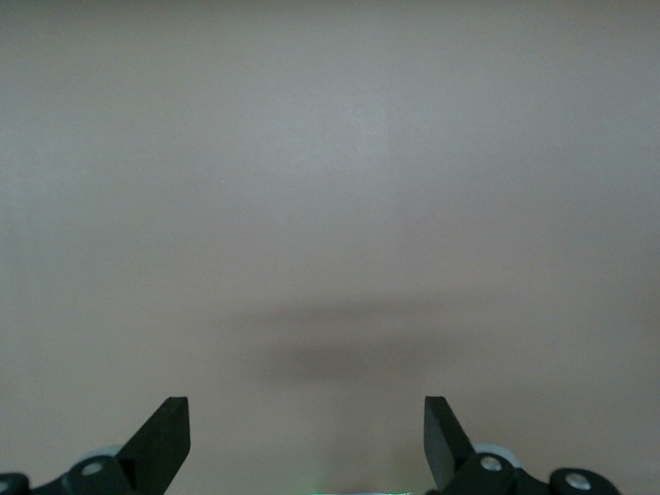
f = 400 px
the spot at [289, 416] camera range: 27.5 in
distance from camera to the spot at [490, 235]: 25.3 in
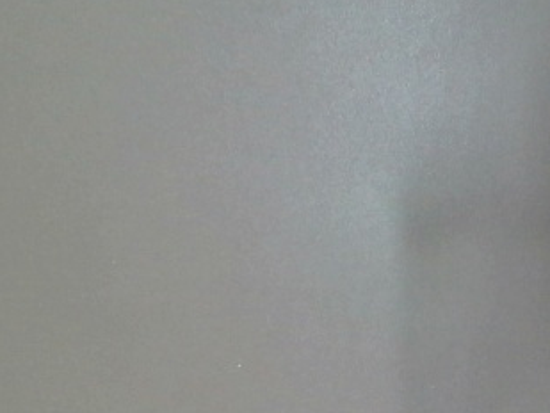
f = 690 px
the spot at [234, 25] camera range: 12.2 in
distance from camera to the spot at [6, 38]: 13.8 in
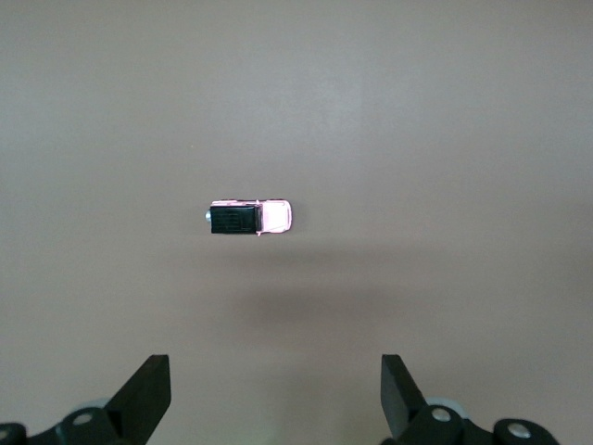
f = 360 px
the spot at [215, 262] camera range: 24.1 in
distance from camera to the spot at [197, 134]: 22.7 in
